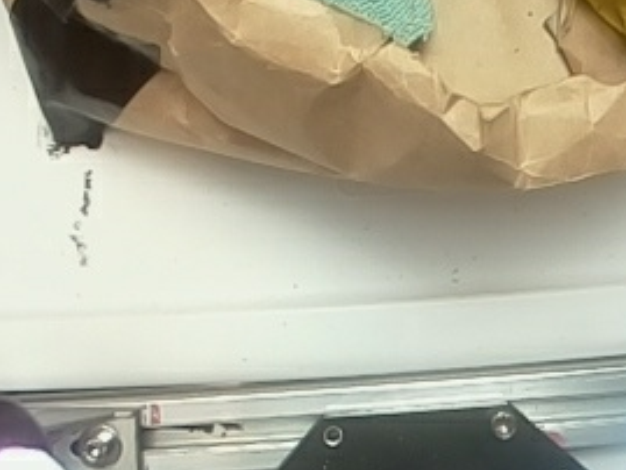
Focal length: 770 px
Operator: Depth reading at the surface at (54, 145)?
Robot: Approximately 30.3 centimetres.
Operator: Under 20 centimetres from the camera, the surface at (96, 417)? Yes or no?
Robot: No.
Operator: For this image, determine the depth of the surface at (240, 184).
Robot: Approximately 30.1 centimetres.
Operator: How much distance lies between the surface at (54, 145) and the surface at (96, 417), point to point?
Robot: Approximately 10.8 centimetres.
Operator: The surface at (550, 205) — depth?
Robot: Approximately 29.8 centimetres.
Operator: dist the surface at (240, 184) to the surface at (550, 205)?
Robot: Approximately 12.1 centimetres.
